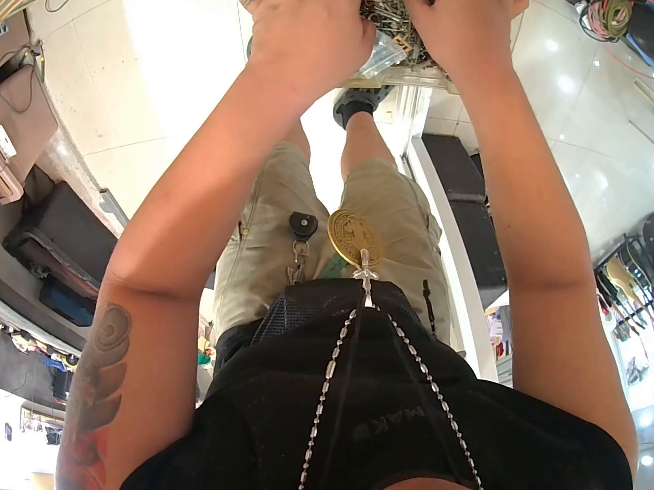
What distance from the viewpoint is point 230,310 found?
43.6 centimetres

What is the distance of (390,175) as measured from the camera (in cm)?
59.2

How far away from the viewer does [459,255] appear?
697mm

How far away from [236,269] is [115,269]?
0.234 m

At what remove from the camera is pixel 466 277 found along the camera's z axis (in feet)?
2.192

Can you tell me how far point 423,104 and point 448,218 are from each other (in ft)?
1.393

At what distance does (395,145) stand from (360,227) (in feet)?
3.072

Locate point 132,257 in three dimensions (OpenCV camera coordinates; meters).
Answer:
(-0.168, 0.011, 0.217)

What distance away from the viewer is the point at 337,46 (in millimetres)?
194

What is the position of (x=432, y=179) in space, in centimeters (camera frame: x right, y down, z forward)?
(33.0, -20.5, 86.9)

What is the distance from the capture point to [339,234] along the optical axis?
0.182 m

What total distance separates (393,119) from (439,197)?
35.7 centimetres

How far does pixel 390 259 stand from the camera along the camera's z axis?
0.472m

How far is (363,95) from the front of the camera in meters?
0.831

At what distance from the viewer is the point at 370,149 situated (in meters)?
0.722

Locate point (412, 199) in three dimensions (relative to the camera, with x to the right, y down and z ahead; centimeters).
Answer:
(16.9, -8.9, 56.4)
